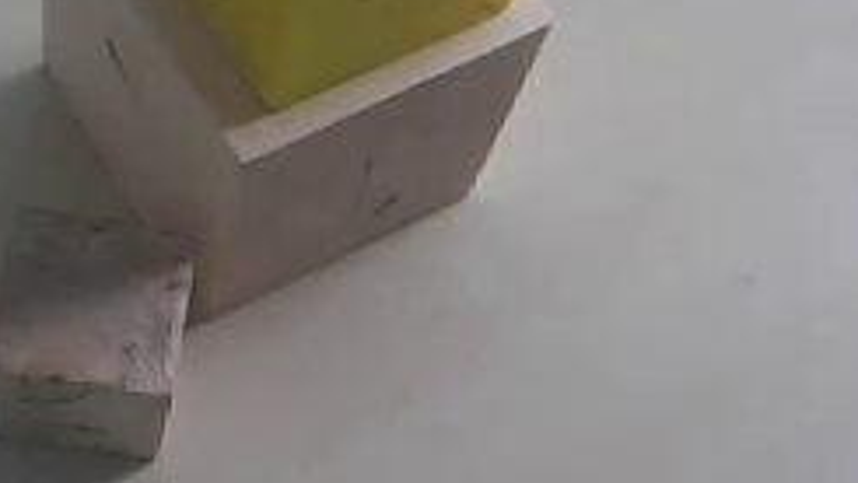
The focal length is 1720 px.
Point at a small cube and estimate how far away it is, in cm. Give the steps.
Position in the image: (89, 330)
Edges: (66, 449), (102, 217)
Apparent span = sqrt((102 - 66)^2 + (449 - 217)^2) = 235 px
Physical span: about 5.3 cm
Depth = focal length * physical span / apparent span = 1720 * 5.3 / 235 = 38.8 cm
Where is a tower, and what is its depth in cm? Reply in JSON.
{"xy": [302, 43], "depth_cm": 32.6}
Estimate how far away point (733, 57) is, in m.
0.473
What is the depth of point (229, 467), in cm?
39.5
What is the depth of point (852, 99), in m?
0.476
